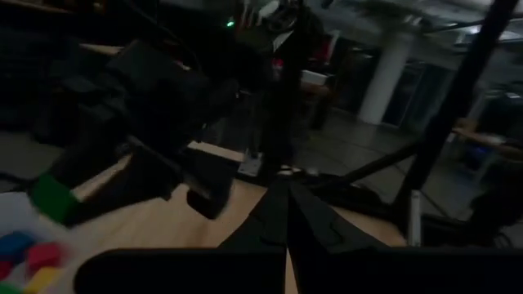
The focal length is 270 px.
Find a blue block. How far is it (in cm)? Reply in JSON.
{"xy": [17, 241], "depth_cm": 32.9}
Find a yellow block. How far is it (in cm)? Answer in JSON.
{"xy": [46, 274], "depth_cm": 29.4}
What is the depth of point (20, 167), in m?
1.832
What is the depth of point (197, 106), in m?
0.239
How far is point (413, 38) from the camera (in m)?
4.714
